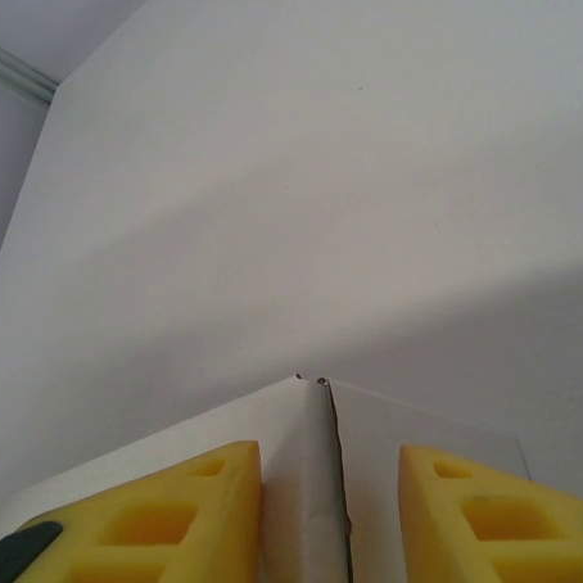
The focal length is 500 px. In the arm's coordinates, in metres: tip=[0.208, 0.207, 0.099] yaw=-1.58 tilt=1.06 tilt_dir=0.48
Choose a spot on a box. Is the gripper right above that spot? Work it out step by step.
Box: pixel (304, 480)
Going straight down, the gripper lands at: (337, 464)
Gap right in the image ≈ 0.004 m
Gap up in the image ≈ -0.003 m
Image right, in the arm's axes = (cos(yaw), sin(yaw)) = (cos(-1.58), sin(-1.58)) = (-0.009, -1.000)
Image up, in the arm's axes = (-sin(yaw), cos(yaw)) = (1.000, -0.009)
Move = gap right · image right + gap up · image up = 0.004 · (-0.009, -1.000) + (-0.003) · (1.000, -0.009) = (-0.003, -0.004) m
New position = tip + move = (0.208, 0.207) + (-0.003, -0.004) = (0.205, 0.203) m
Length of the move = √((-0.003)² + (-0.004)²) = 0.005 m
Lined up (within 0.02 m)? 0.005 < 0.02, so yes
